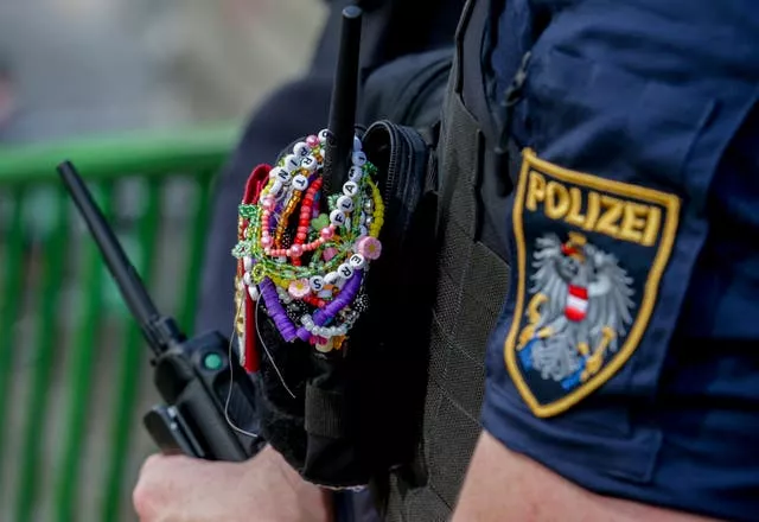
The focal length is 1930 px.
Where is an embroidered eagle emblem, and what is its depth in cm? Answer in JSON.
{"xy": [573, 310], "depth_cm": 75.2}
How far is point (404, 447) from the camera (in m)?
0.936
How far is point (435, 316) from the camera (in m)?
0.902
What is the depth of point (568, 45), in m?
0.742
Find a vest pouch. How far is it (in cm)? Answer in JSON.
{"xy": [378, 349], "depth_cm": 90.4}
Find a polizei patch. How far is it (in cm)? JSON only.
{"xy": [581, 280], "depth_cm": 74.8}
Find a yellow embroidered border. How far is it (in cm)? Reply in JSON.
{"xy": [646, 295], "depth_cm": 73.3}
